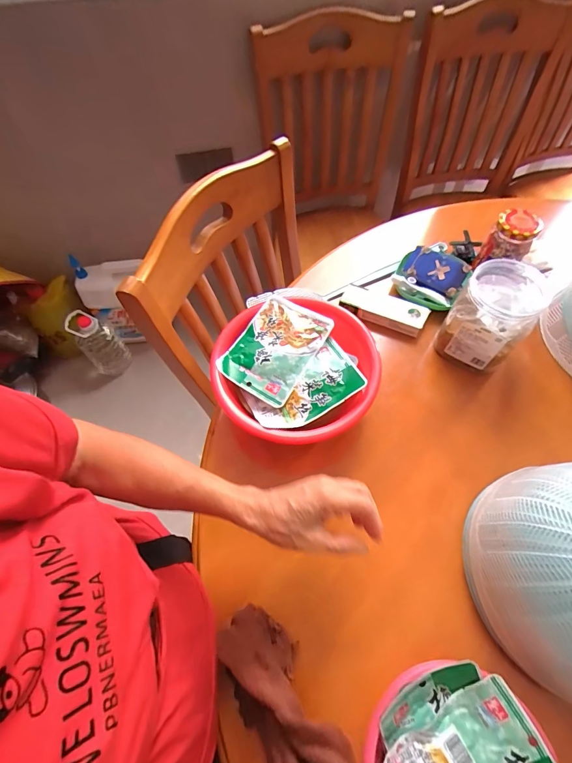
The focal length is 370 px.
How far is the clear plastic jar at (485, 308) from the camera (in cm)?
54.8
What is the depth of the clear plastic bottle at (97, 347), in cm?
137.8
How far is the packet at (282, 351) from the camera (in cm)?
53.0
